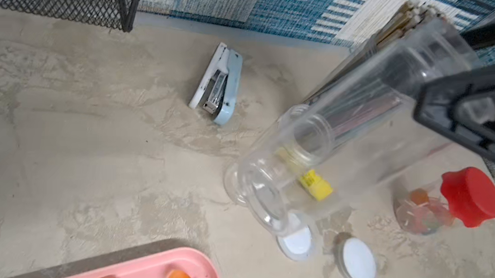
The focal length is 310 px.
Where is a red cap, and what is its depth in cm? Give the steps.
Position in the image: (468, 188)
Edges: (448, 205), (494, 184)
Apparent span = √((494 − 448)² + (205 − 184)²) = 51 px
Actual span ≈ 6.6 cm
Distance = focal length × actual span / apparent span = 310 × 6.6 / 51 = 40.1 cm
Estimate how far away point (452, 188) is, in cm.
39.7
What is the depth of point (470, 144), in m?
0.12
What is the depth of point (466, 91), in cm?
12.0
